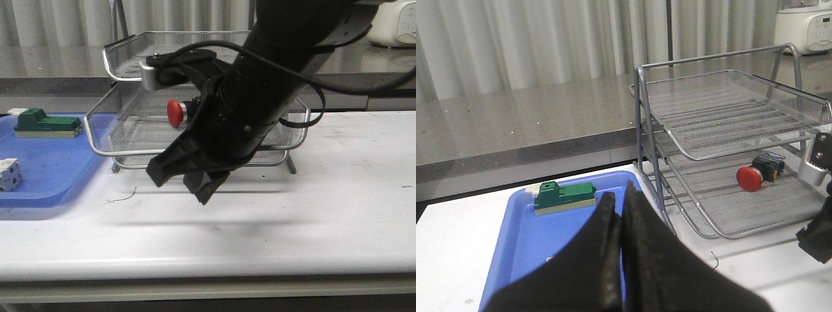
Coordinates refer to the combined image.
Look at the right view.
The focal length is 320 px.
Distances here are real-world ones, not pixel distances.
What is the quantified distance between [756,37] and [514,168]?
1.183 metres

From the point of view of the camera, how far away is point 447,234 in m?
0.600

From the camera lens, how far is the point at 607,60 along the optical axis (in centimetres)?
127.3

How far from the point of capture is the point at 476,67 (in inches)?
45.94

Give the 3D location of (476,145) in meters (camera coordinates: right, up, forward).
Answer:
(-0.342, -0.009, 0.743)

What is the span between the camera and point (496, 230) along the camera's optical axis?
0.595 m

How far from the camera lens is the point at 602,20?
1.204 metres

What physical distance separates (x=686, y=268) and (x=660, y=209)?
521 millimetres

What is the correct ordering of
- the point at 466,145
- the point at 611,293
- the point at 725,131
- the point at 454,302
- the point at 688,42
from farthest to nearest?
the point at 688,42
the point at 466,145
the point at 725,131
the point at 454,302
the point at 611,293

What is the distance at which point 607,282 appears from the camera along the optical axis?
0.065 metres

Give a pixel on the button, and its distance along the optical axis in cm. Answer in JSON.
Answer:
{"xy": [759, 174], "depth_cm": 56.5}

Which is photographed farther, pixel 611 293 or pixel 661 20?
pixel 661 20

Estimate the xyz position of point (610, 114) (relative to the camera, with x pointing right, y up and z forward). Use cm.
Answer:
(-3.7, 7.4, 85.1)

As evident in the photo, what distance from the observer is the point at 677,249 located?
3.10 inches

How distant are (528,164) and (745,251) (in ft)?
1.585

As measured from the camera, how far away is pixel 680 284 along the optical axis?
0.063m

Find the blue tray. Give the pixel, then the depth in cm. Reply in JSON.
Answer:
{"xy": [527, 240], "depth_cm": 55.7}

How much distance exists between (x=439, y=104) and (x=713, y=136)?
1012mm

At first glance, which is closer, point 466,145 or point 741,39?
point 466,145
